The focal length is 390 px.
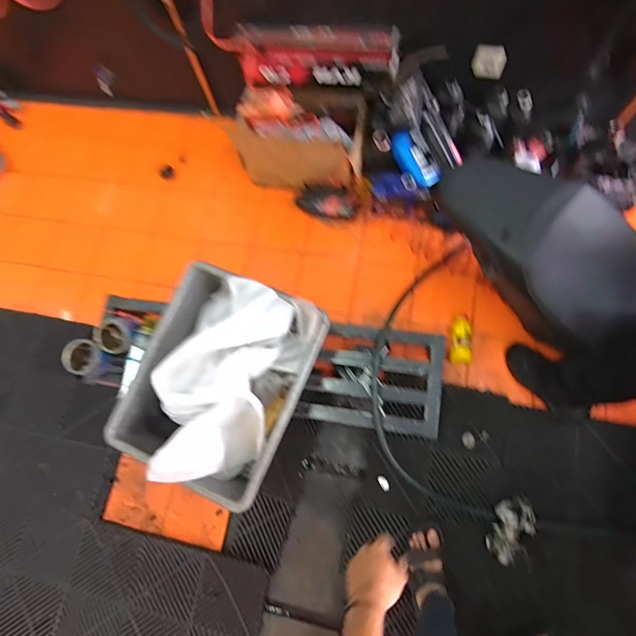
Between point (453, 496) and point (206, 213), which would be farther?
point (206, 213)

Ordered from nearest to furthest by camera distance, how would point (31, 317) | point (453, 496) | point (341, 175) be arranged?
point (453, 496) < point (341, 175) < point (31, 317)

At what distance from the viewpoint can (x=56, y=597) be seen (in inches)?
46.51

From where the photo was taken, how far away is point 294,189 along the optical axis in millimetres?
1408

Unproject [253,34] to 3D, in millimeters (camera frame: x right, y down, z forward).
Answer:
(-193, -848, 1164)

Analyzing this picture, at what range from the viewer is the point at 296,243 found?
139.7cm

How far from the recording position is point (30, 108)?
159.3 centimetres

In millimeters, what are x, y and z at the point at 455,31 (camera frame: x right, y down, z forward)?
(394, -822, 1117)

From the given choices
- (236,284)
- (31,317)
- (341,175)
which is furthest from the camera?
(31,317)

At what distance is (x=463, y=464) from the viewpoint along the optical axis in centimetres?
113.5

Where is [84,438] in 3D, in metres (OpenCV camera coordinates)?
(-0.866, 0.446, 1.442)

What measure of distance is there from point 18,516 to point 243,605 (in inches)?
31.16

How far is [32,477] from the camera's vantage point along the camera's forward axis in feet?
4.197

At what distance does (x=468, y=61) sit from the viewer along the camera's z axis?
116.0 cm

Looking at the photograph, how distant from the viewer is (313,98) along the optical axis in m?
1.269

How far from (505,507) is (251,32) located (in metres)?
1.538

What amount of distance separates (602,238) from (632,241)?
3.09 inches

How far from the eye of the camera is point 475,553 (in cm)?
104.5

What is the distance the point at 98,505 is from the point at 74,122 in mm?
1460

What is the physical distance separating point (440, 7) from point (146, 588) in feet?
6.106

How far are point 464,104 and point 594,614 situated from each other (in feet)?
4.751

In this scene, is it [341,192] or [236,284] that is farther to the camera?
[341,192]

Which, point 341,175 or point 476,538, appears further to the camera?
point 341,175
